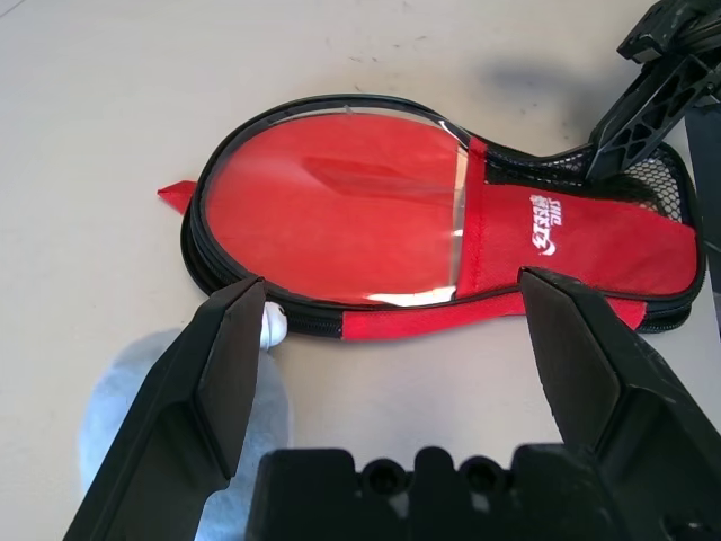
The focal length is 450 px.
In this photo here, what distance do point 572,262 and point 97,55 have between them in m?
0.382

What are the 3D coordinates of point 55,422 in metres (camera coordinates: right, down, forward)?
(-0.136, 0.067, 0.197)

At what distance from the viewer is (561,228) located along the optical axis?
0.800 ft

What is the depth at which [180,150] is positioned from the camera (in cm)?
29.5

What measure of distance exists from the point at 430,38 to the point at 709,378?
31.4 centimetres

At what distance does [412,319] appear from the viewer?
8.74 inches

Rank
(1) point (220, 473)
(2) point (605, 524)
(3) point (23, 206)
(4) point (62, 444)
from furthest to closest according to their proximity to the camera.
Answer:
1. (3) point (23, 206)
2. (4) point (62, 444)
3. (1) point (220, 473)
4. (2) point (605, 524)

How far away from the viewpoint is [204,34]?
1.217ft

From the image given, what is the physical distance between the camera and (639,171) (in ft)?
0.906

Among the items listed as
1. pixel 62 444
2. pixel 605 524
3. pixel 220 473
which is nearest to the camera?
pixel 605 524

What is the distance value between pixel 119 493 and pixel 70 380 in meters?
0.180

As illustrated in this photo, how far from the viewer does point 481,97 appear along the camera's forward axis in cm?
32.9

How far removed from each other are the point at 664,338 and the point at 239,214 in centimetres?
23.6

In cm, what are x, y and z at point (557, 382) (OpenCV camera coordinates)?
(4.4, 2.4, 9.8)

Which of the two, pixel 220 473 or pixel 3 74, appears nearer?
pixel 220 473

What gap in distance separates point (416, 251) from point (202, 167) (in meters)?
0.151

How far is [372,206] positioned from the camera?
261mm

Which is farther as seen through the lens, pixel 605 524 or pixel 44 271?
pixel 44 271

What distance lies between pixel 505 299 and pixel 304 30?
0.293 metres

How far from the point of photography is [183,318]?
0.227 meters

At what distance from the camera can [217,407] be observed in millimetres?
84

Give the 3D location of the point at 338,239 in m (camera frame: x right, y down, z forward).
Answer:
(-0.012, -0.019, 0.248)
